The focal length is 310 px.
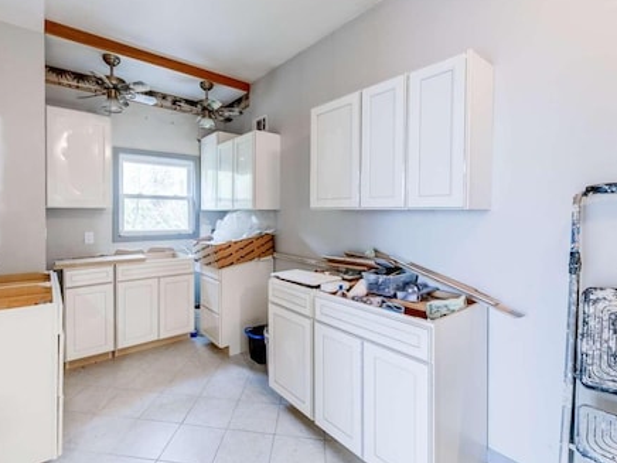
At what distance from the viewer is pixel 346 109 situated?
7.04 ft

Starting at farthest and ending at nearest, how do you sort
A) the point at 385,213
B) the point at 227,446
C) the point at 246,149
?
the point at 246,149, the point at 385,213, the point at 227,446

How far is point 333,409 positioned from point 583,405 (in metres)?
1.12

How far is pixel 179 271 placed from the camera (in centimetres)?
317

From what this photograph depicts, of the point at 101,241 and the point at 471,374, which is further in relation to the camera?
the point at 101,241

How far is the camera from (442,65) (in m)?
1.69

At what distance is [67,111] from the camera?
249cm

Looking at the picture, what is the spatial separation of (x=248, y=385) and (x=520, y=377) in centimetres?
181

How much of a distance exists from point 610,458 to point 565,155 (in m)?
1.22

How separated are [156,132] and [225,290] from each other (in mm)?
2097

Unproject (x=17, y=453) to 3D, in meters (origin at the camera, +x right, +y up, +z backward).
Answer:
(-1.44, -1.09, -1.41)

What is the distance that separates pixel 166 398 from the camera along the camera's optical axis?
2.31m

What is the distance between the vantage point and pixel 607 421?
144cm

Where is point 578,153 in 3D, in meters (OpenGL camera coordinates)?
(1.20, 0.37, -1.61)

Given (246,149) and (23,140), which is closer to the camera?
(23,140)

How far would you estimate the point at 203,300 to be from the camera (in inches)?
127

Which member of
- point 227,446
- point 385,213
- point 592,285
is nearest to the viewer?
point 592,285

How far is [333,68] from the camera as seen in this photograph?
266cm

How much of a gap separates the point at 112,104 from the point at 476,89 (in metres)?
2.80

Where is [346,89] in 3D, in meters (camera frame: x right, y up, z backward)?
(0.28, 1.17, -2.57)

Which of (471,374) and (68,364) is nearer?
(471,374)

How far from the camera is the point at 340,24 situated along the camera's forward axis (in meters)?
2.53

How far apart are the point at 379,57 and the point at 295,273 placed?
1715 millimetres
